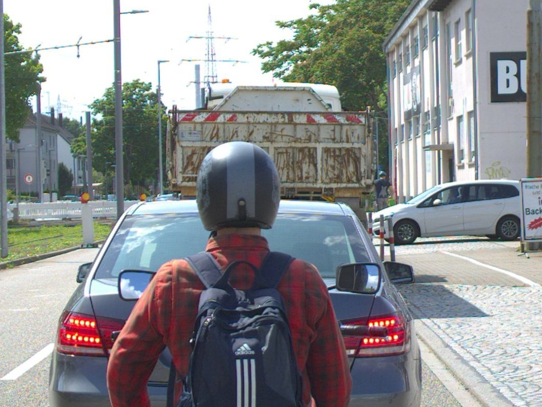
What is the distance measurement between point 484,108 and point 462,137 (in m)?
7.31

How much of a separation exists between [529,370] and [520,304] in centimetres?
746

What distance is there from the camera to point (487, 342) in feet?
55.9

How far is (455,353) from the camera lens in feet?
53.2

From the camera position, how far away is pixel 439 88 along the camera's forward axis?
6797 centimetres

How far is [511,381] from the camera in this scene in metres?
13.9

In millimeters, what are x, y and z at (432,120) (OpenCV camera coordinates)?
(6612, -3353, 72361)

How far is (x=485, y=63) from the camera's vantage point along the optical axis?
171 feet

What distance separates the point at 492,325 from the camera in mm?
19036

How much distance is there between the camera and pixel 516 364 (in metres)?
14.8

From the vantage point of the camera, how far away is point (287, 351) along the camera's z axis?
4.60 metres

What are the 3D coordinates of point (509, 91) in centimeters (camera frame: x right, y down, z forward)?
(670, -312, 4948)

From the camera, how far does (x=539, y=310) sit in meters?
20.9

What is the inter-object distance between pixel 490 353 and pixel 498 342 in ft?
3.66

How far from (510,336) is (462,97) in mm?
42201

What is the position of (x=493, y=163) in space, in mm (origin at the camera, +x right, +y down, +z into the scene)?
(6279, -1124, 49703)

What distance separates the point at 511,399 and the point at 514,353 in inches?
118

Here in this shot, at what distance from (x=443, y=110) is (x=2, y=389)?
54619 mm
